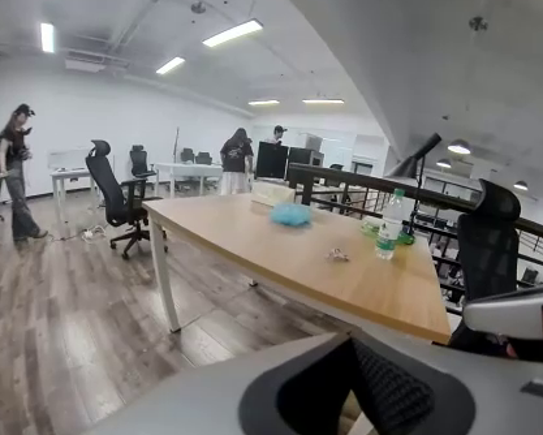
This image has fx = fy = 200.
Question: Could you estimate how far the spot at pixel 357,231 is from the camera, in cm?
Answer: ~81.3 centimeters.

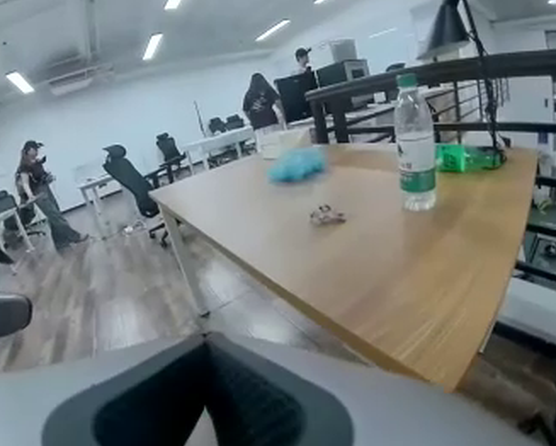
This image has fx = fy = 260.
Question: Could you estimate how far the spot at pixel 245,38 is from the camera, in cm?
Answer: ~537.5 centimeters.

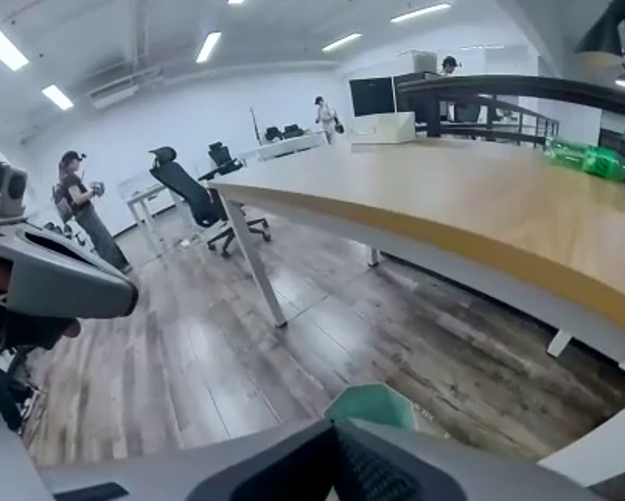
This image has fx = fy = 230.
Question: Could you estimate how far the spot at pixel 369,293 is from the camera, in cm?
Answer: ~119.6 centimeters.

